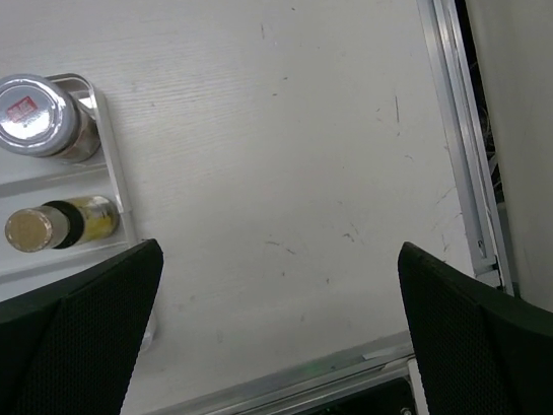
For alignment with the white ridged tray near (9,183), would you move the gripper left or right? left
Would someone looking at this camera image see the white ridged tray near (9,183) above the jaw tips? yes
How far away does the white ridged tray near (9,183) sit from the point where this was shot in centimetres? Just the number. 37.7
